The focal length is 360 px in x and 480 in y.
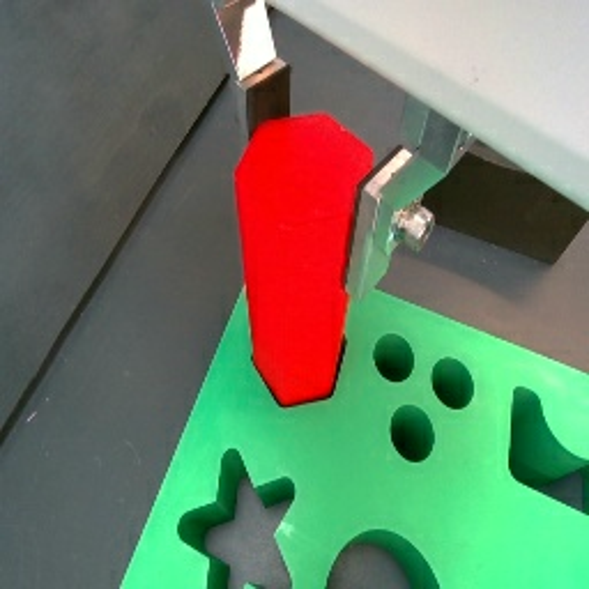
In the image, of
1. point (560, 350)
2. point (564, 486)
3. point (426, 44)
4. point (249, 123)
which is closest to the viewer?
point (426, 44)

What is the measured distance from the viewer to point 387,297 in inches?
8.37

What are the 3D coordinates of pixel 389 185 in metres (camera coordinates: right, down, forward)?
(0.030, -0.025, 0.105)

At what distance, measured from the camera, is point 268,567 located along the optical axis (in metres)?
0.20

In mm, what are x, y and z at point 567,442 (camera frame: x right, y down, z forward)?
(137, 54, 175)

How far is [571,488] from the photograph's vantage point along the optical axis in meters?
0.21

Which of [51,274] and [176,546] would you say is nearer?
[176,546]

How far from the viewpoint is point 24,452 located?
0.772 feet

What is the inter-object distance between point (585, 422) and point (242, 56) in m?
0.21

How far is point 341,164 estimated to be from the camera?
0.12 metres

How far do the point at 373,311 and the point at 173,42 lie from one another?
0.28m

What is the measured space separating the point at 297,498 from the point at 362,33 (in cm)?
14.9

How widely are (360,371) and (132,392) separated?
158 millimetres

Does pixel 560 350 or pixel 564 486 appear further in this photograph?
pixel 560 350

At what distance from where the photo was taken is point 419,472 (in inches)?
6.80

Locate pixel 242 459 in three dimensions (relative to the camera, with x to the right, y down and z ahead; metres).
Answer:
(-0.022, 0.061, 0.179)

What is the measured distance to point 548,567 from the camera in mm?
155

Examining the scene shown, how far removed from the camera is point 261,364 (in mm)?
184

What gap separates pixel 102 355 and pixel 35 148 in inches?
4.84

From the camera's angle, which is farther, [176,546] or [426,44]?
[176,546]

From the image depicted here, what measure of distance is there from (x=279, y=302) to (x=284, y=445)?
7.1 cm

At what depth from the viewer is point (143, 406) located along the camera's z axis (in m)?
0.24

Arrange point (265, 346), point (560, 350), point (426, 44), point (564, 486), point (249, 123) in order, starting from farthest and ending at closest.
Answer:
point (560, 350), point (564, 486), point (265, 346), point (249, 123), point (426, 44)
